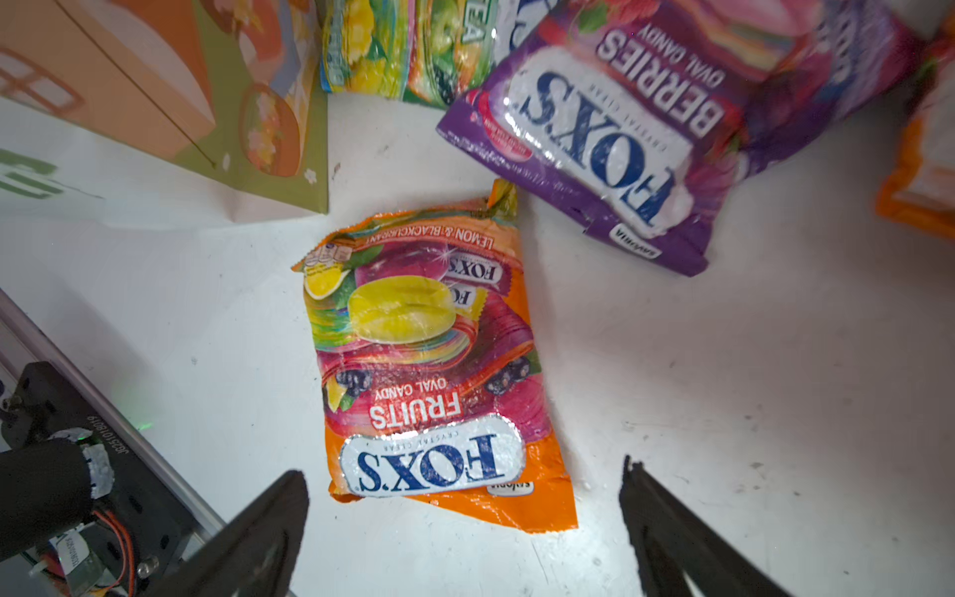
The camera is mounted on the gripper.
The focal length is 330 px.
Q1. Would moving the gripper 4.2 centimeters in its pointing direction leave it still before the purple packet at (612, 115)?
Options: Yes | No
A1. Yes

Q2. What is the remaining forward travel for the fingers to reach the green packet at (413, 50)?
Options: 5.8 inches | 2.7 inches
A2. 5.8 inches

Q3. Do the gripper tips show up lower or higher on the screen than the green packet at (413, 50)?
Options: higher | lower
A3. lower

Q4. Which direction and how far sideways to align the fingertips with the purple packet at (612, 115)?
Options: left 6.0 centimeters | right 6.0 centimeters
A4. right 6.0 centimeters

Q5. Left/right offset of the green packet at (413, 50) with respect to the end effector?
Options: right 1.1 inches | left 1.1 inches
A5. left 1.1 inches

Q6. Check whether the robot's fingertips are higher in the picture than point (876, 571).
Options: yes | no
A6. yes

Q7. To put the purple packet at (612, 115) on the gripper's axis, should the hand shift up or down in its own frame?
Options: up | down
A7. up

